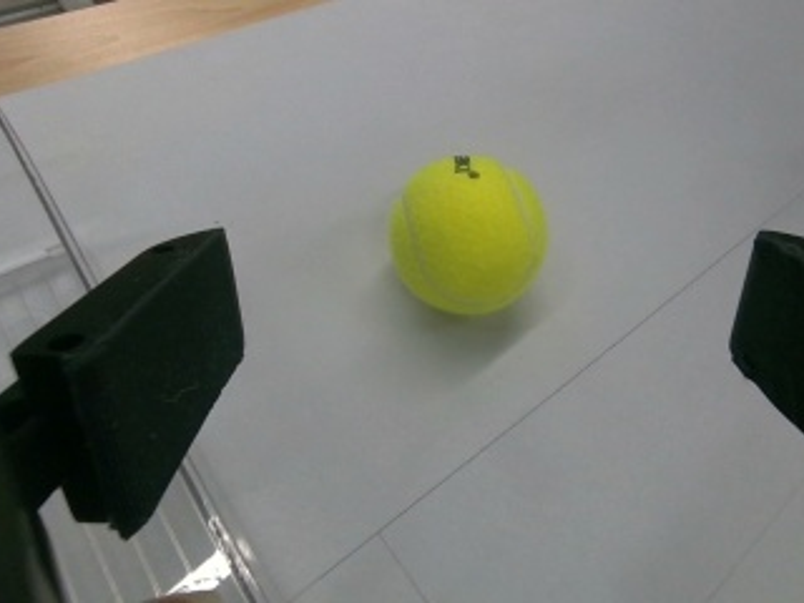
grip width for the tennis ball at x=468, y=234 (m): 0.062
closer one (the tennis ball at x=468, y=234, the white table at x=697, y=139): tennis ball
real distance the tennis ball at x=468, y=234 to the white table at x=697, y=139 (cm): 22.0
